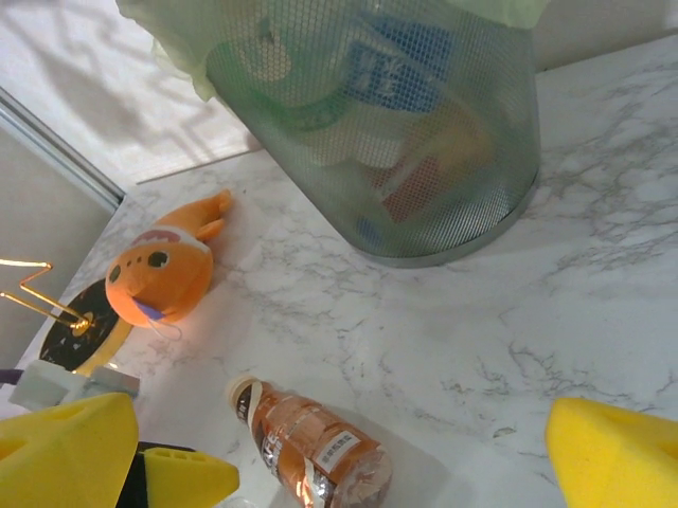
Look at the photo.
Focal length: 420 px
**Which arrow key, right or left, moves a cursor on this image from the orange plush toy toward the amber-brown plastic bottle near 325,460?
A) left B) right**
B

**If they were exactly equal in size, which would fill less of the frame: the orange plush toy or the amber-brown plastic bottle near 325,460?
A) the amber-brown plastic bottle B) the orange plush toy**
B

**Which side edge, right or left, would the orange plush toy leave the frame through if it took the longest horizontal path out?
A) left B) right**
B

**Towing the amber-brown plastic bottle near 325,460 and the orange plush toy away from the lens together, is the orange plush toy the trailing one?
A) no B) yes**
A

